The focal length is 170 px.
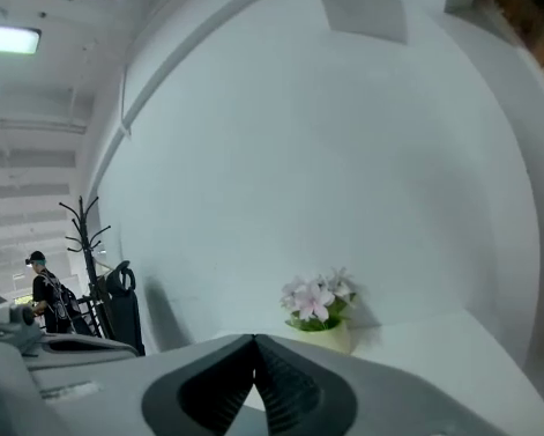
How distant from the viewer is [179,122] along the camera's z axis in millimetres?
770

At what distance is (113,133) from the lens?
109.1cm

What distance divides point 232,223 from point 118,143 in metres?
1.495

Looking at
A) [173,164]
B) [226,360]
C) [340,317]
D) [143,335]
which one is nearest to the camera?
[226,360]

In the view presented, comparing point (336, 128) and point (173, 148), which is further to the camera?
point (173, 148)

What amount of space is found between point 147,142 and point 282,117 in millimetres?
909

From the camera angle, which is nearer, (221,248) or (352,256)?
(352,256)

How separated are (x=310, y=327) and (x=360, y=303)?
0.560ft

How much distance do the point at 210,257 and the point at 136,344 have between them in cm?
55.5

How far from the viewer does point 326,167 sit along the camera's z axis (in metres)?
0.474

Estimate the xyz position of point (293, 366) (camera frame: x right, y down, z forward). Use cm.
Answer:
(1.1, 6.1, 5.8)

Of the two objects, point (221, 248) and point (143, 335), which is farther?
point (143, 335)

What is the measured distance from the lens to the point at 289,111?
1.715 ft

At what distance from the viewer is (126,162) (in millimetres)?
1080

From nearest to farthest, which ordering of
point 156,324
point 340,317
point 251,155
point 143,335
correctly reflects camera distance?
point 340,317 → point 251,155 → point 156,324 → point 143,335

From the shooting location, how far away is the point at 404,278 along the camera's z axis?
1.222 ft

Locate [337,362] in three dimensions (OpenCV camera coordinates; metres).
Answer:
(0.031, 0.062, 0.060)

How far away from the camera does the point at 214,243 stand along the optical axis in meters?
0.647

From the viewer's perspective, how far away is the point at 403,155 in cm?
38.7

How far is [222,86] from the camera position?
651 mm

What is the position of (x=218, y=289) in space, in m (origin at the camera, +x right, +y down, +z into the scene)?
(-0.211, 0.284, 0.635)

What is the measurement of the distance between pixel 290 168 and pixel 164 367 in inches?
20.66

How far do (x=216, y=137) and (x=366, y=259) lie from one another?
26.30 inches
